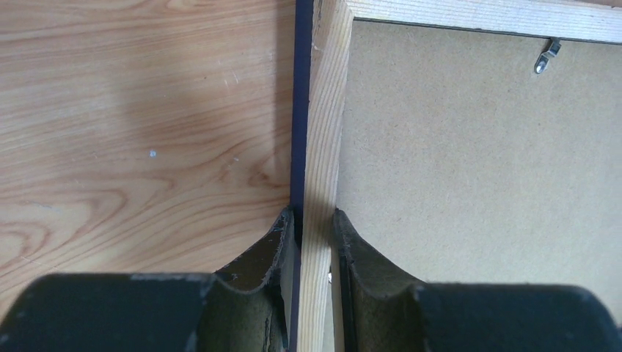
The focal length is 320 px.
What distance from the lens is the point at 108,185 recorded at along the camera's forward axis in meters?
0.119

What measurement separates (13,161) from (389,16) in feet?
0.473

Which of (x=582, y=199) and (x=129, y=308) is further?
(x=582, y=199)

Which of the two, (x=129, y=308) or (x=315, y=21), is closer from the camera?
(x=129, y=308)

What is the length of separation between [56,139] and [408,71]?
5.45 inches

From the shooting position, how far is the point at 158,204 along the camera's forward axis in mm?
129

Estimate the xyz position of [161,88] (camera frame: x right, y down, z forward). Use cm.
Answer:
(-5.6, -3.2, 11.3)

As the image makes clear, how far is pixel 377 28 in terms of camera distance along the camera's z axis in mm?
129

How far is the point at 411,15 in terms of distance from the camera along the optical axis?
0.126m

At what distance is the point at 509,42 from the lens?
0.500ft

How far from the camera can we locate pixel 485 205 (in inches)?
7.23

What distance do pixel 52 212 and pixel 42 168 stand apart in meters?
0.018

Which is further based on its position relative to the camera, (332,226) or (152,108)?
(332,226)

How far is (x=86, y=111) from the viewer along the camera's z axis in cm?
10.7

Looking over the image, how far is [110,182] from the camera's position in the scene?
11.9cm

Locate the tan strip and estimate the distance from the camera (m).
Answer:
(326, 110), 0.130 m

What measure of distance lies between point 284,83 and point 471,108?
9.5 cm

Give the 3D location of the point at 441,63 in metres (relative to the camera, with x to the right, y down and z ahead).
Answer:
(0.057, -0.053, 0.144)
